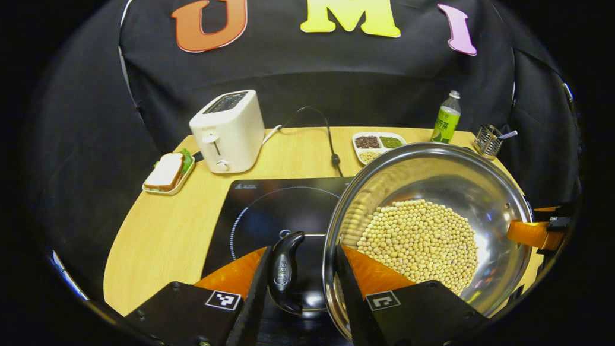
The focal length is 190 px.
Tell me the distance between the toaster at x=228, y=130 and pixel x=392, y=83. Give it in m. ~0.542 metres.
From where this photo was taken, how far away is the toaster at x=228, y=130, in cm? ~34.0 centimetres.
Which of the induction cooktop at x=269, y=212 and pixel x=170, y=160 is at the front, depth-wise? The induction cooktop at x=269, y=212.
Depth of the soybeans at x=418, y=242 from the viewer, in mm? ~167 millimetres.
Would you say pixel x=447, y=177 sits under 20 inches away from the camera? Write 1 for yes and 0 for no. 1
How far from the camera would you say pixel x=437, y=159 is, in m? ~0.175 metres.
